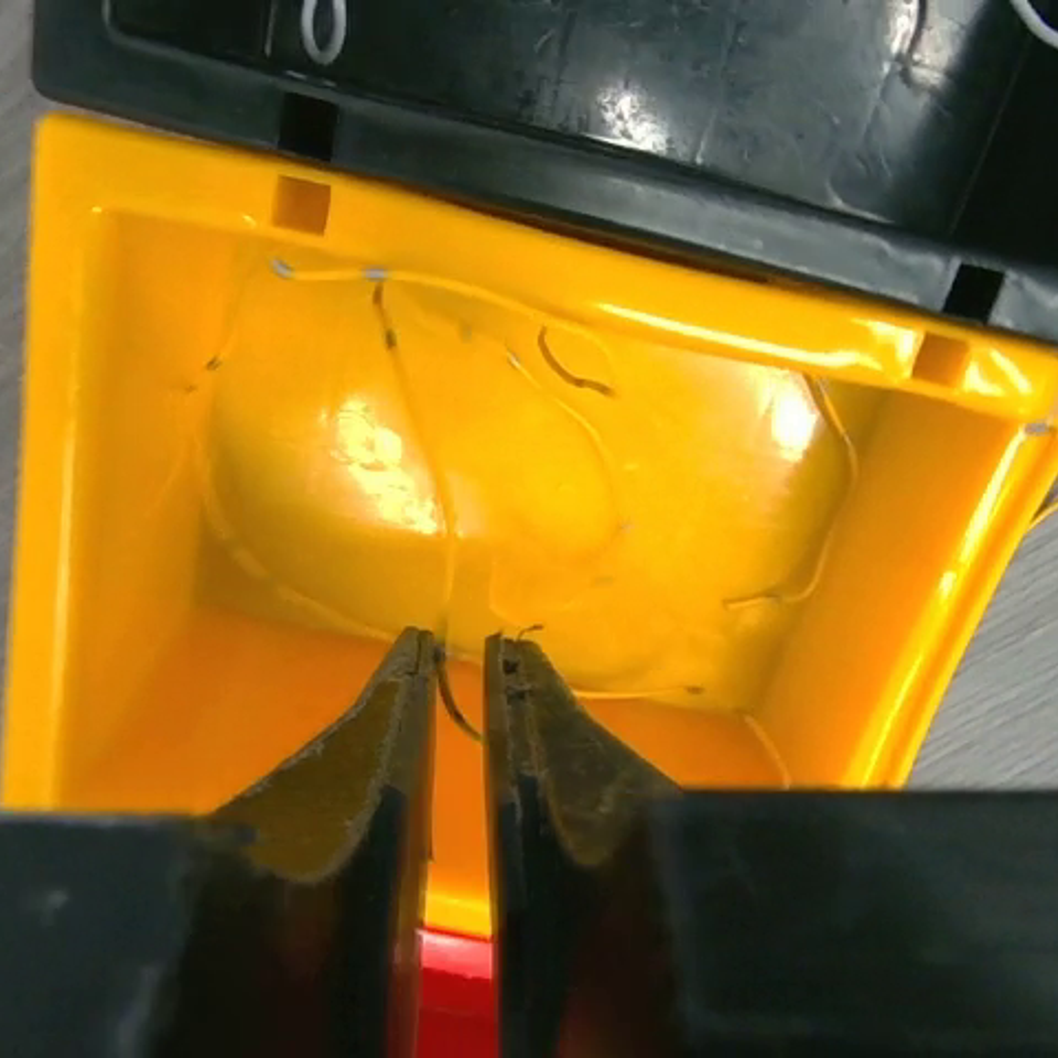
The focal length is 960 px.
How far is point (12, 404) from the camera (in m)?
0.214
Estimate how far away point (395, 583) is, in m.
0.228
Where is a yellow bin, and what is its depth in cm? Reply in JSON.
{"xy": [402, 413], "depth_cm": 21.0}
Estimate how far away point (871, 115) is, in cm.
18.7
